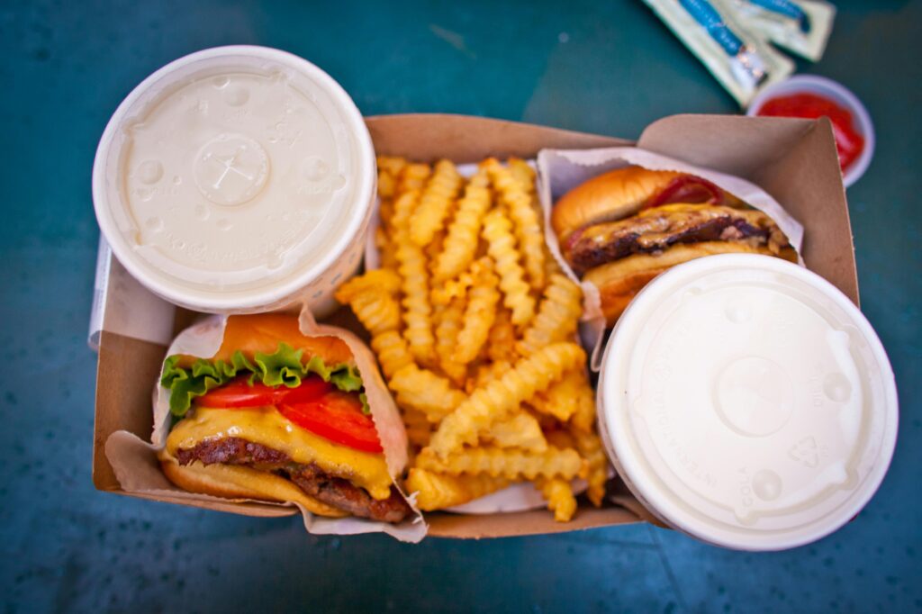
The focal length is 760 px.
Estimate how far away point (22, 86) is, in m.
0.35
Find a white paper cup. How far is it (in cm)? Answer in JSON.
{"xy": [747, 401], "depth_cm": 24.0}
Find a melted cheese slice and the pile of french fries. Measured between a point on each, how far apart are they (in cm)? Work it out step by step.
Melted cheese slice: at (284, 443), depth ≈ 25.6 cm
Pile of french fries: at (477, 337), depth ≈ 27.9 cm
Offset across the image ≈ 7.4 cm
Depth offset = 27.9 - 25.6 = 2.3 cm
Straight-line distance = √(offset across the image² + depth offset²) = √(7.4² + 2.3²) = 7.7 cm
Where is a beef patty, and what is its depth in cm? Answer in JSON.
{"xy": [298, 475], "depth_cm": 26.2}
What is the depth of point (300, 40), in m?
0.36
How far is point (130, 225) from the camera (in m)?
0.25
